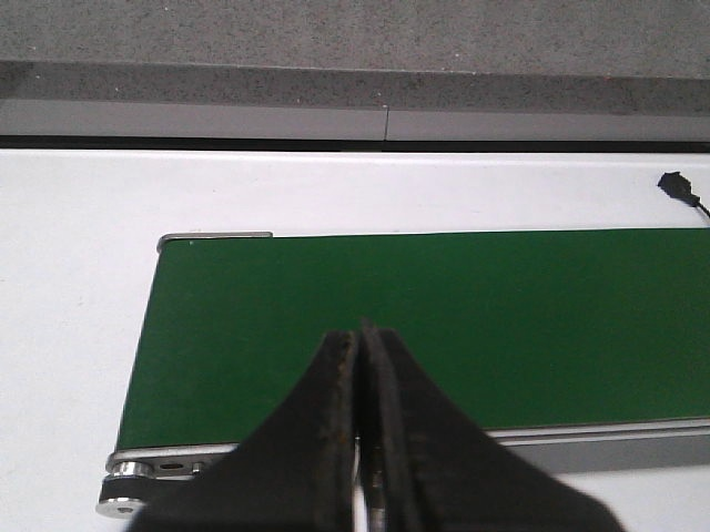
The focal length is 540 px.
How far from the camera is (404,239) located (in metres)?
0.396

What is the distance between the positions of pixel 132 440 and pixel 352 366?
23.3cm

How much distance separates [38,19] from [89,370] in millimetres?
364

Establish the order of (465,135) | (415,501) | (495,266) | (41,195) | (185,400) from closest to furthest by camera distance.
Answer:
(415,501), (185,400), (495,266), (41,195), (465,135)

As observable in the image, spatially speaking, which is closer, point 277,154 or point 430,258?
point 430,258

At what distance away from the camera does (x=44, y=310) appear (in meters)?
0.419

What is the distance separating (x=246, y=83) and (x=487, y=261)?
0.283 metres

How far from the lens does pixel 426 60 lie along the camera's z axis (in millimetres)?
522

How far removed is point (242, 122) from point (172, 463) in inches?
13.98

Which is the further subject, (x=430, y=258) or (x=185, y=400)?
(x=430, y=258)

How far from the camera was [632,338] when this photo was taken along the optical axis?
1.134 ft

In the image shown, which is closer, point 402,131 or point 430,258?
point 430,258

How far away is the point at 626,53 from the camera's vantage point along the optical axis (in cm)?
54.9

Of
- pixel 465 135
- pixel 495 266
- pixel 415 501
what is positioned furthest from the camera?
pixel 465 135

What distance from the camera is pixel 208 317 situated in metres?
0.343

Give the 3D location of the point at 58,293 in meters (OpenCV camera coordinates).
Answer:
(-0.234, 0.041, 0.431)

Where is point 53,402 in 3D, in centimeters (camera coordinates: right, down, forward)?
(-20.4, 10.9, 37.0)

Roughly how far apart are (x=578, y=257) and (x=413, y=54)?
0.844 feet

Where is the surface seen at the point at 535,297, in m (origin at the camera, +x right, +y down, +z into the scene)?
(0.120, 0.038, 0.365)

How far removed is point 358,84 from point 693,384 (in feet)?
1.182

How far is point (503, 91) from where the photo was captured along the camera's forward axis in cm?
52.7

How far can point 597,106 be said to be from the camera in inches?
21.43

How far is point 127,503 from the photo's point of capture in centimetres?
26.8
